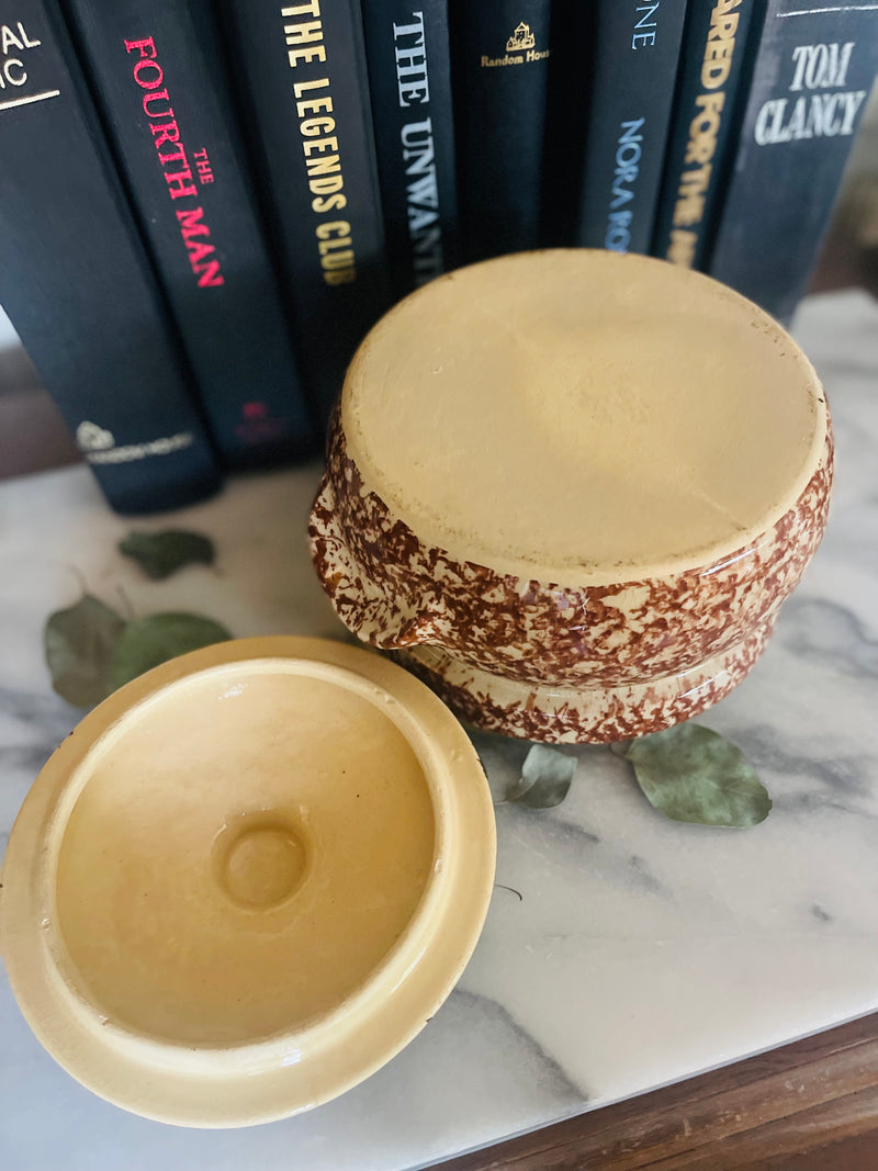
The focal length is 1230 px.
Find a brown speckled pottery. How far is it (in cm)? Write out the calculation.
Location: (595, 583)
Edges: (317, 565), (826, 418)
Size in pixels = sqrt((826 - 317)**2 + (565 - 418)**2) = 530 px
Real size ~ 14.8 cm
Depth = focal length * real size / size in pixels = 1230 * 14.8 / 530 = 34.3 cm
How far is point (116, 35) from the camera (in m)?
0.344
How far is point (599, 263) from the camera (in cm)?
38.7
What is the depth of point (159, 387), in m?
0.427
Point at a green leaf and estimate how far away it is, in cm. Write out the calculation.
Location: (698, 776)
Edges: (628, 744), (768, 810)
Size in pixels = sqrt((768 - 628)**2 + (810 - 744)**2) = 155 px
Real size ~ 4.9 cm
Depth = focal length * real size / size in pixels = 1230 * 4.9 / 155 = 38.9 cm
